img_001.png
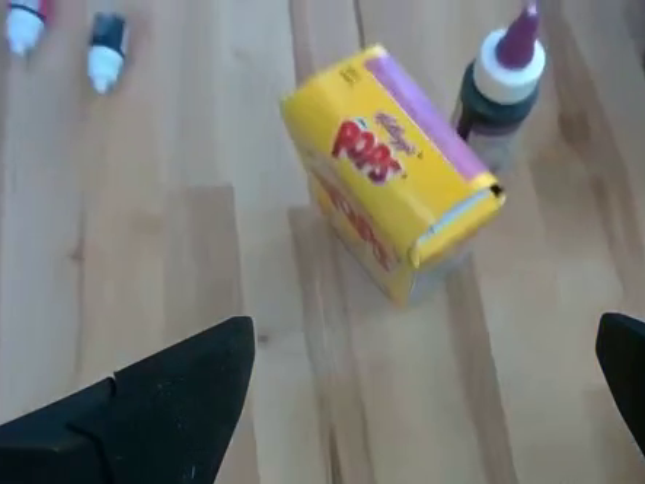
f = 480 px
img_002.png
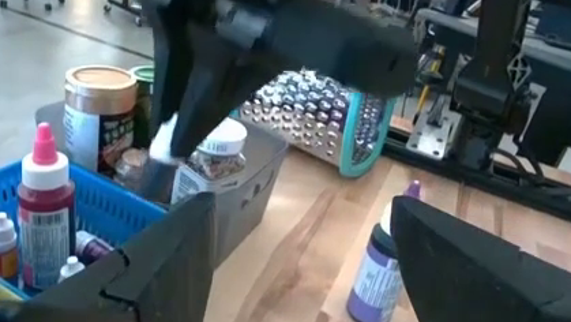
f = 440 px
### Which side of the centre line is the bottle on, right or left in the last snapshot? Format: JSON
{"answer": "left"}

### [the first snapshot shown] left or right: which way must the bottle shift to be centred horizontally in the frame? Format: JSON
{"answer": "left"}

